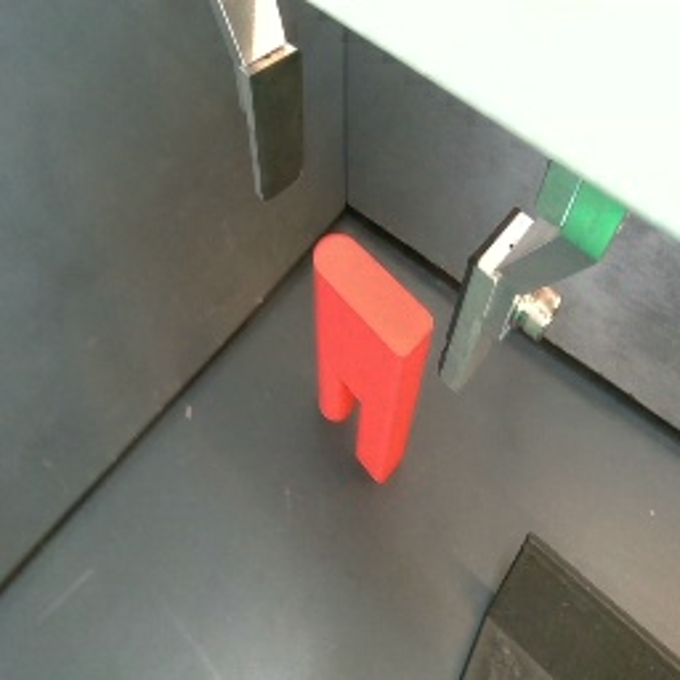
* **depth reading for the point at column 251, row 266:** 0.304 metres
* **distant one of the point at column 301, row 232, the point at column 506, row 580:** the point at column 301, row 232
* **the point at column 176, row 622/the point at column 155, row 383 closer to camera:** the point at column 176, row 622
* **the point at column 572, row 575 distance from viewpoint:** 0.195 metres
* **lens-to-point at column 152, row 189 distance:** 0.264 metres
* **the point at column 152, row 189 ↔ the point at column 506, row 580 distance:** 0.266 metres
